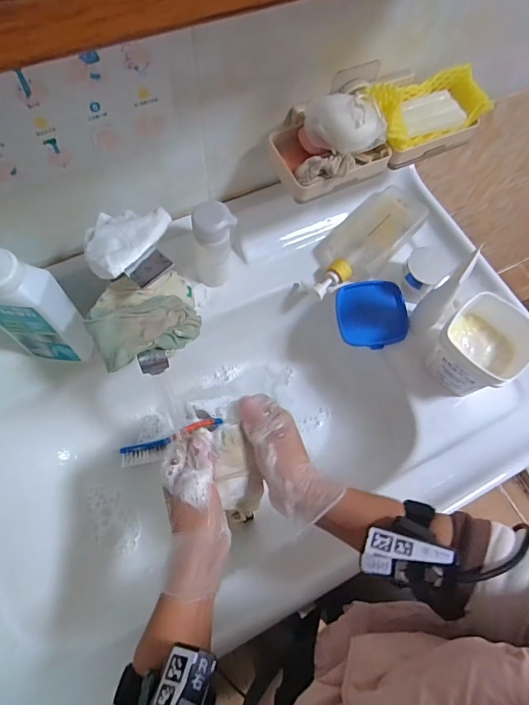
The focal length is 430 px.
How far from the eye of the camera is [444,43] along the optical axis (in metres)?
0.53

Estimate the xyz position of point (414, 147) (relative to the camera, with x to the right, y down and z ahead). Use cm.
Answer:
(18.0, -24.8, 52.0)

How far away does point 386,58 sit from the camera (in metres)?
0.51

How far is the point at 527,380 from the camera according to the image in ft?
1.88

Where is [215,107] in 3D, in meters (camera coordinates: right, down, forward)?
(-0.053, -0.262, 0.461)

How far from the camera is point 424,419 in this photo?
0.56m

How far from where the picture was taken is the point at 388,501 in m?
0.38

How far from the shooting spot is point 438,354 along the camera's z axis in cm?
52.4

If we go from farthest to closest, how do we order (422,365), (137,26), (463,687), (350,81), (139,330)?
(422,365) → (350,81) → (139,330) → (137,26) → (463,687)

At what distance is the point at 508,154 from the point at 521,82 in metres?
0.19

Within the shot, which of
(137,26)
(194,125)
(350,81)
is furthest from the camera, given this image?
(350,81)

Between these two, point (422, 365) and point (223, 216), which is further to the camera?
point (422, 365)

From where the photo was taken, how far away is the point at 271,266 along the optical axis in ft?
2.06

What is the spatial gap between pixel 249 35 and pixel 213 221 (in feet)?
0.59

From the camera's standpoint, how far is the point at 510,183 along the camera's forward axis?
98.4 cm

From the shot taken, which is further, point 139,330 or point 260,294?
point 260,294

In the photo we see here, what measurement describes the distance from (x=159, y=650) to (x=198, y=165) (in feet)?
1.60

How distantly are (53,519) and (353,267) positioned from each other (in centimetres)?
51.6

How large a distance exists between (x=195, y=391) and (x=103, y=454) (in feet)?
0.53

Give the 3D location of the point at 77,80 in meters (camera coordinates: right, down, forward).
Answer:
(-0.162, -0.234, 0.372)

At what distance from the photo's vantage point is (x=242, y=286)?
61.9 centimetres

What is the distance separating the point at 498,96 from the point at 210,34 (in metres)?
0.54

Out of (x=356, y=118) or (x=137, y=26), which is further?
(x=356, y=118)
